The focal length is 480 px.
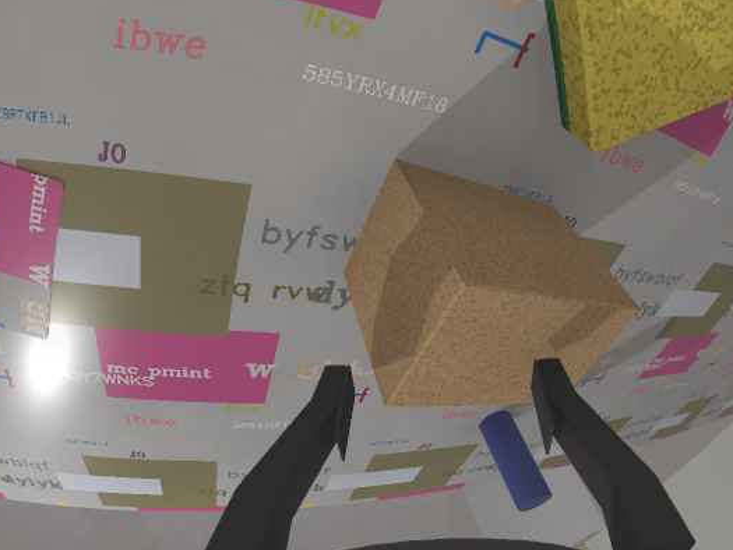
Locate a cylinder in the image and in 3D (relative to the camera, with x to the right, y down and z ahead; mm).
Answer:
(514, 461), at (97, 128, 299)

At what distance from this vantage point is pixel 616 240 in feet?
0.776

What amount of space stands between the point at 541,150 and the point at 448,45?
0.065 m

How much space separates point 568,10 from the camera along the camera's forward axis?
0.129 meters

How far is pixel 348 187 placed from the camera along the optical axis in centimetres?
18.0

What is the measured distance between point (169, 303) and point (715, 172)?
294mm

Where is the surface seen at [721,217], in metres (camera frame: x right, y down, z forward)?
(0.228, -0.037, 0.248)

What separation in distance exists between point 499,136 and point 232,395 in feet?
0.608

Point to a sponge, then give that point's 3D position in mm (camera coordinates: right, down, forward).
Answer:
[659,30], at (100, -87, 130)

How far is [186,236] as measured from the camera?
0.581ft

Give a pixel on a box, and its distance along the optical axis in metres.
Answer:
(475, 292), 0.127 metres

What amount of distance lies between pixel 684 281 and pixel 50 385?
40.1 centimetres

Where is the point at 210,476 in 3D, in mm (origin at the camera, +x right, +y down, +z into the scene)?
(-111, 137, 300)

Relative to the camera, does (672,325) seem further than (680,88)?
Yes

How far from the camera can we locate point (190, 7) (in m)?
0.124

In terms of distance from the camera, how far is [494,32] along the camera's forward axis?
0.487 ft

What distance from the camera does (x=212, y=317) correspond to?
0.680 ft

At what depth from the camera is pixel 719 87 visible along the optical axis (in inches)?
5.92
